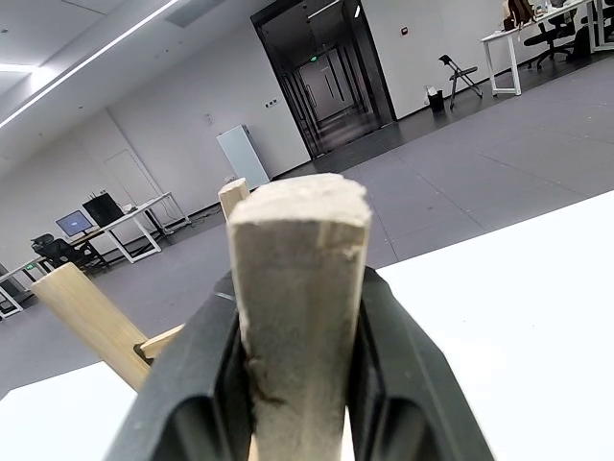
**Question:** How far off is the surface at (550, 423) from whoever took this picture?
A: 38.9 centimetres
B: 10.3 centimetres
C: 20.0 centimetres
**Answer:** C

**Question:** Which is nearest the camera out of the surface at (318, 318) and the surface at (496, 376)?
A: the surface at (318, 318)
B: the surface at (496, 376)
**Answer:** A

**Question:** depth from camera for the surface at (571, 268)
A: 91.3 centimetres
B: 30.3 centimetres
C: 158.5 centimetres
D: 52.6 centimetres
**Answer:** B

